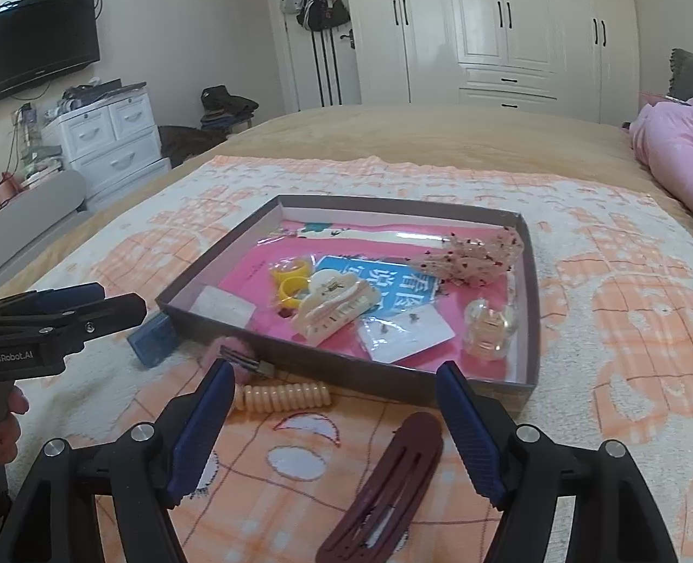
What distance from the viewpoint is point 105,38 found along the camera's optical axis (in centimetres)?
112.8

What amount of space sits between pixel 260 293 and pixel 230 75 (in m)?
2.755

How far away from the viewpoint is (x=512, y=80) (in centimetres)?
193.9

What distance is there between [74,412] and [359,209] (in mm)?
370

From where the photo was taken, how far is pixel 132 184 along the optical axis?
4.308ft

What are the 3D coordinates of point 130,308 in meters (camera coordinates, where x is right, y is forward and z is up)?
(-0.116, 0.152, -0.015)

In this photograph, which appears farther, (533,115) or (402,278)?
(533,115)

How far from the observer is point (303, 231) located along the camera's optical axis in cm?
40.9

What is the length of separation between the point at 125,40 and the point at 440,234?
2.196 meters

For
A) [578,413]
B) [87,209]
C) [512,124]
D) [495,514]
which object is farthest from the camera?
[87,209]

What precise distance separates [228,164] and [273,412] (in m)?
0.684

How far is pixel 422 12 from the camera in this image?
1.833 meters

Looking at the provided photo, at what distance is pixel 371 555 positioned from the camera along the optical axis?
0.120 meters

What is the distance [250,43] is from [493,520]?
3362 millimetres

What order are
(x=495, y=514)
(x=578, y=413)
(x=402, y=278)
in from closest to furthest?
1. (x=495, y=514)
2. (x=578, y=413)
3. (x=402, y=278)

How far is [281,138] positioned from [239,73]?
6.963 ft

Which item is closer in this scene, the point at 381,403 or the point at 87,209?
the point at 381,403

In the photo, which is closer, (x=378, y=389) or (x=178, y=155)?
(x=378, y=389)

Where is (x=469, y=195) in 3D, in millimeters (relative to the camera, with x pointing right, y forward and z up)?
(174, 439, 121)

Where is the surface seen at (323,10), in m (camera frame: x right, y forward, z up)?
(-0.186, 2.323, 2.502)

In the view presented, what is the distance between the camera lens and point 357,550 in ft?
0.401

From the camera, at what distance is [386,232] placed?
378mm

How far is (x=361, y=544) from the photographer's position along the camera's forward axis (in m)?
0.126
